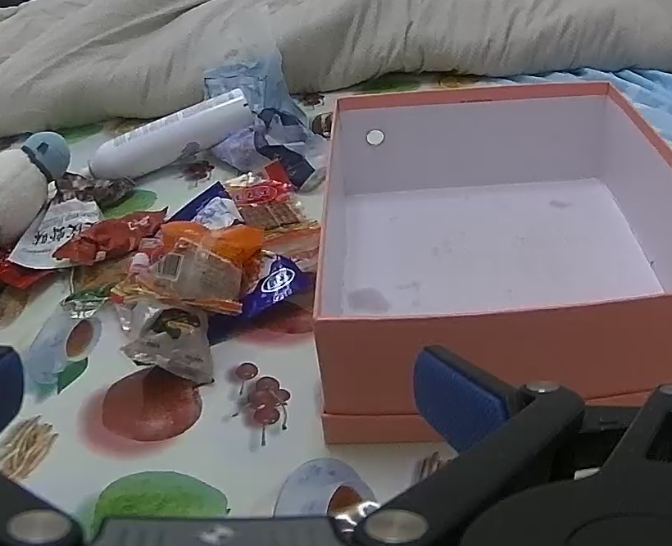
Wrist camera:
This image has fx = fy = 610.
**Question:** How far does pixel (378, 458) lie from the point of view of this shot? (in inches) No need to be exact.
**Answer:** 16

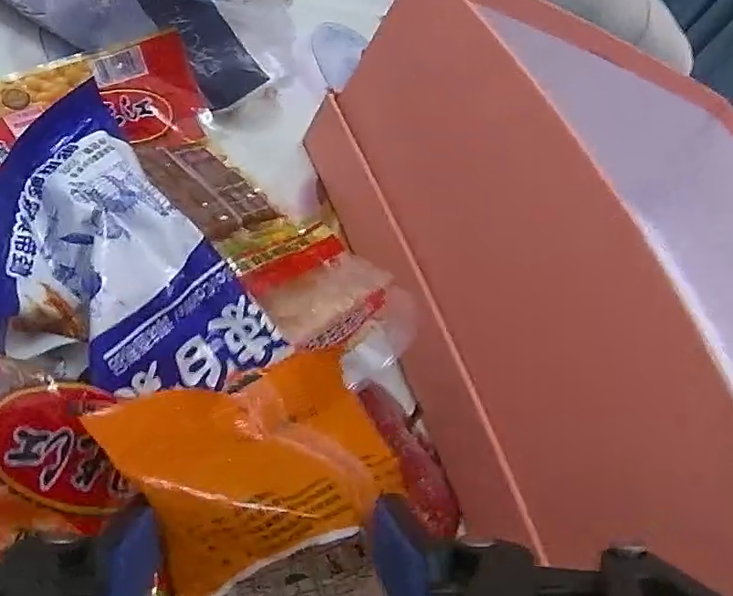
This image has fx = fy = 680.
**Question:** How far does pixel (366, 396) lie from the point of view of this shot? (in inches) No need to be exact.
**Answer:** 10

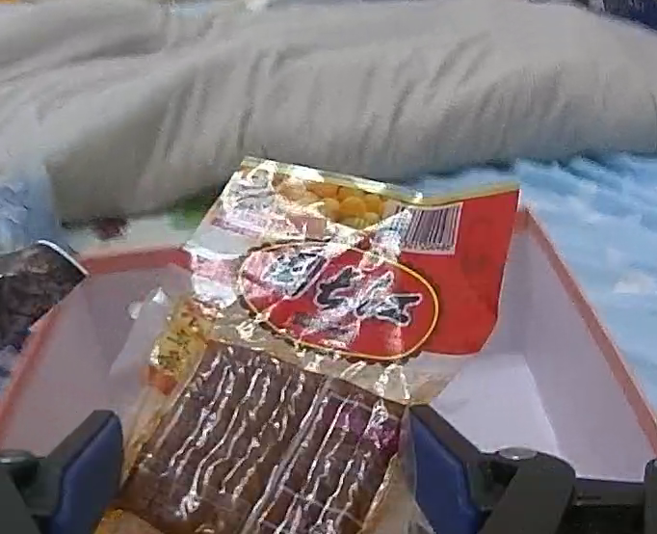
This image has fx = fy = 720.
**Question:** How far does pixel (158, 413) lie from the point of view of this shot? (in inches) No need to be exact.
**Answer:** 6

